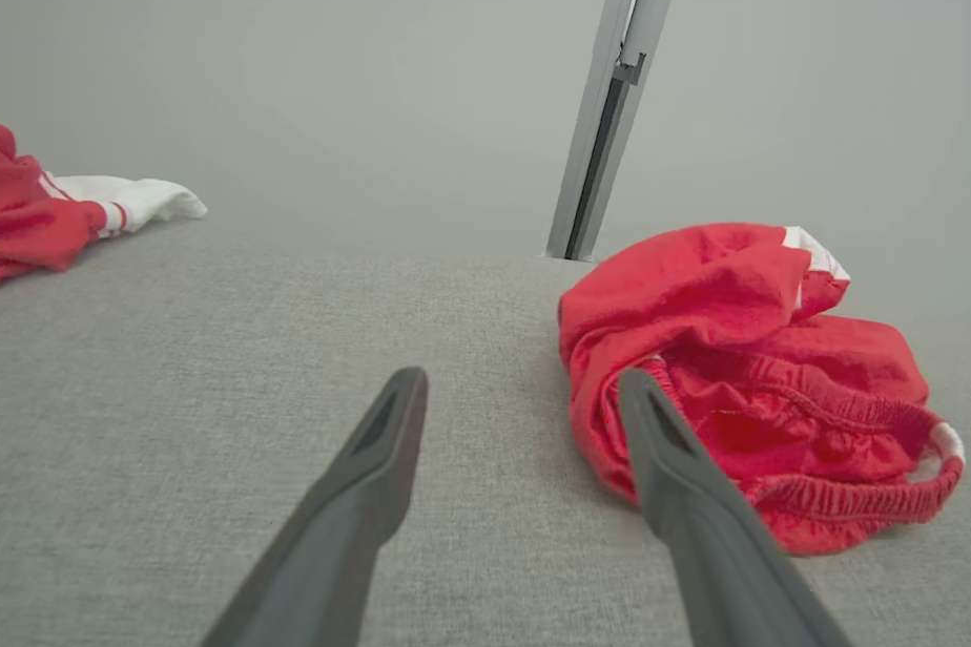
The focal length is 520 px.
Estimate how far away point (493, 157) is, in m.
0.633
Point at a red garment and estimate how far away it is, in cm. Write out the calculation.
Location: (790, 381)
Endpoints: (654, 237), (830, 551)
Apparent size = sqrt((830 - 654)**2 + (551 - 237)**2) = 360 px
True size ~ 15.2 cm
Depth = focal length * true size / apparent size = 520 * 15.2 / 360 = 22.0 cm
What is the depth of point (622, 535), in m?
0.195
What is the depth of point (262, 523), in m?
0.172
